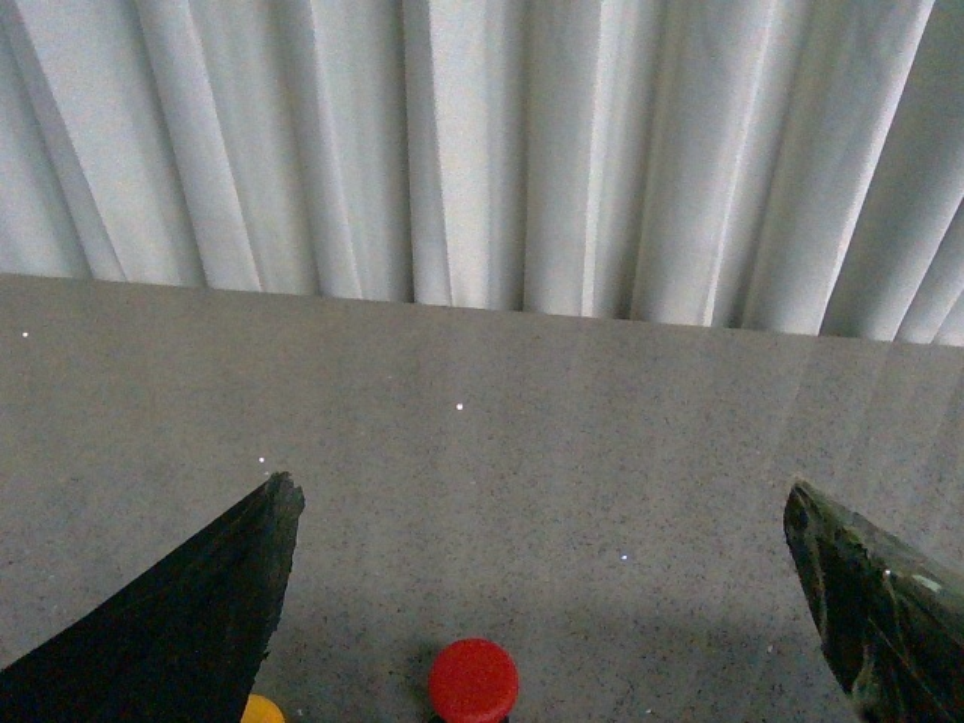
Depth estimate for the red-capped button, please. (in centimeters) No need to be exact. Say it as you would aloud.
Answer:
twenty-five centimetres
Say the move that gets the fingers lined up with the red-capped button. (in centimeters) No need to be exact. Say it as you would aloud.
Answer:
left: one centimetre and down: seventeen centimetres
